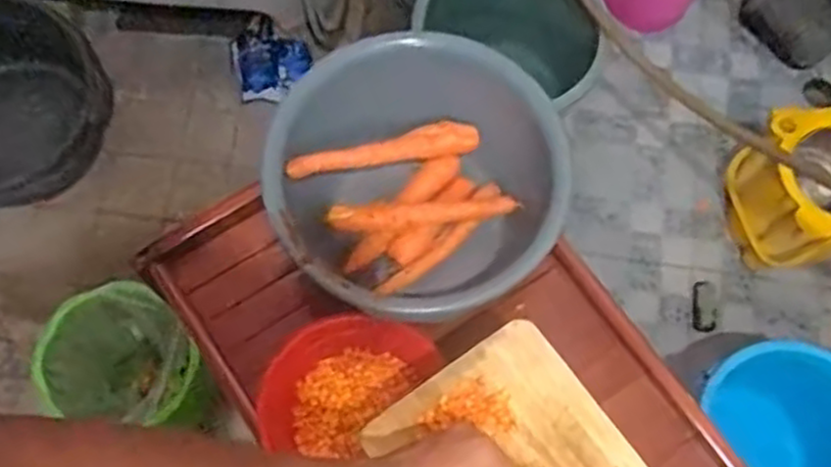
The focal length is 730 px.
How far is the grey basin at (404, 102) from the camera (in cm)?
79.1
